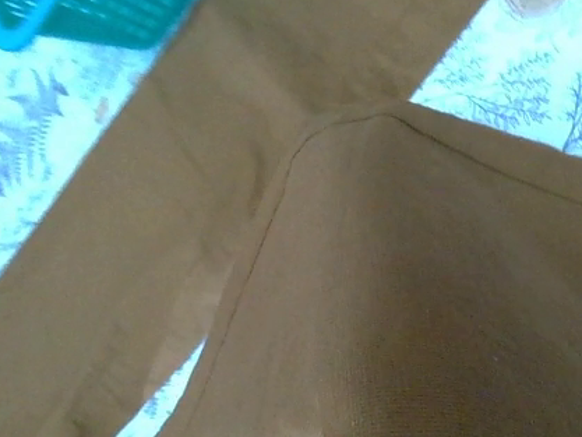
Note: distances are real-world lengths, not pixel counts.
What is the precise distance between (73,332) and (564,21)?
42.4 cm

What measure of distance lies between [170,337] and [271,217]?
131 mm

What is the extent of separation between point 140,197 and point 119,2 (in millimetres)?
139

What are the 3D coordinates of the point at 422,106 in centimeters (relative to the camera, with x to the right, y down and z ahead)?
(7.3, -6.2, 30.3)

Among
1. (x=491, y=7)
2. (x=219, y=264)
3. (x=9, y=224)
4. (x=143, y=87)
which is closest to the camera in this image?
(x=491, y=7)

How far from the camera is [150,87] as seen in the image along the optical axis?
0.45 m

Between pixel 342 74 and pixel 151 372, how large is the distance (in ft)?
0.83

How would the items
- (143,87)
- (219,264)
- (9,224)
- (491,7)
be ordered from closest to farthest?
(491,7) < (219,264) < (143,87) < (9,224)

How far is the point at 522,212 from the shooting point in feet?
0.81

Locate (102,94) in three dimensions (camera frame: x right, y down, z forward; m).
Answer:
(-0.157, -0.104, 0.487)

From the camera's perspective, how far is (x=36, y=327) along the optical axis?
19.53 inches

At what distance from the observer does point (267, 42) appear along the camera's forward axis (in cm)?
39.2

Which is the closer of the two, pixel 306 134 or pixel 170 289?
pixel 306 134

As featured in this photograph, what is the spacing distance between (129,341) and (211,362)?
9.9cm

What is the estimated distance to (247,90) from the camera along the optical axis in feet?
1.30

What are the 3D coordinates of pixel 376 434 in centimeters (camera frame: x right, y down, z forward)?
(1.4, 3.6, 8.7)

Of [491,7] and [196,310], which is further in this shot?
[196,310]

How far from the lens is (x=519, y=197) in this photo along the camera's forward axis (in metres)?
0.25

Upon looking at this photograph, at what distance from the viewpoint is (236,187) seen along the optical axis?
389 millimetres

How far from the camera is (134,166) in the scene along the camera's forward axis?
0.45 m

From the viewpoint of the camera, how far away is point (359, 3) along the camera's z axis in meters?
0.35

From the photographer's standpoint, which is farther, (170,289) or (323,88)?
(170,289)

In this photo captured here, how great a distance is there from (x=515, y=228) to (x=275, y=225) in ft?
0.48
